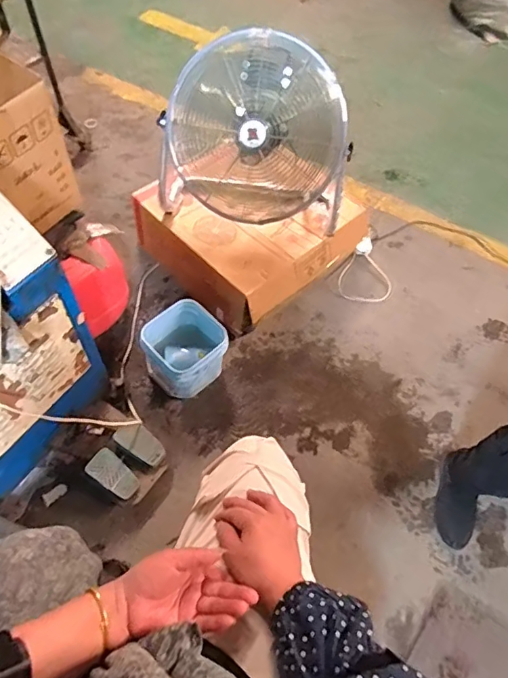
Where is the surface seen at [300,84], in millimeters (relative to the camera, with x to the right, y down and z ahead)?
(134, -736, 1461)

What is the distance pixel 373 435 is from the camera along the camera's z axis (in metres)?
1.53

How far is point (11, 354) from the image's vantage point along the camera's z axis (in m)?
1.00

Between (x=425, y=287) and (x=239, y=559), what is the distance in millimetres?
1502

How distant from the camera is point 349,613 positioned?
513mm

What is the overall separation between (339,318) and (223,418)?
0.56 m

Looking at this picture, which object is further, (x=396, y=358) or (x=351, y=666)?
(x=396, y=358)

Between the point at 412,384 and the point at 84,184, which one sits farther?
the point at 84,184

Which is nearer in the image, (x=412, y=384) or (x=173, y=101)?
(x=173, y=101)

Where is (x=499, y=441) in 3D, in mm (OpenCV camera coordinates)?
(540, 226, 1110)

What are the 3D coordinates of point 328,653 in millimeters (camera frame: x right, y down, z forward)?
(69, 291, 467)

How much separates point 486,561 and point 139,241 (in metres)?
1.51

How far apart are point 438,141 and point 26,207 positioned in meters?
1.85

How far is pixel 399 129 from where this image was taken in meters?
2.39

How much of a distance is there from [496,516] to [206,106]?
56.84 inches

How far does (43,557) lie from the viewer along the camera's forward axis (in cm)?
74.1

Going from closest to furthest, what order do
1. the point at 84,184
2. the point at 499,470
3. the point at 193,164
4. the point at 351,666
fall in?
1. the point at 351,666
2. the point at 499,470
3. the point at 193,164
4. the point at 84,184

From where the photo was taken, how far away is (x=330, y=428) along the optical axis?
5.089 feet

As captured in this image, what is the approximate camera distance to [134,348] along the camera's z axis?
64.99 inches

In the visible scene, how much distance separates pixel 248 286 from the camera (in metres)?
1.52

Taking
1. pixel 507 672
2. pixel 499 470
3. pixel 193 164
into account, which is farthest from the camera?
pixel 193 164

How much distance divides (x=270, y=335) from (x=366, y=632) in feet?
4.10

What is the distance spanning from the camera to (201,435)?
4.853 feet
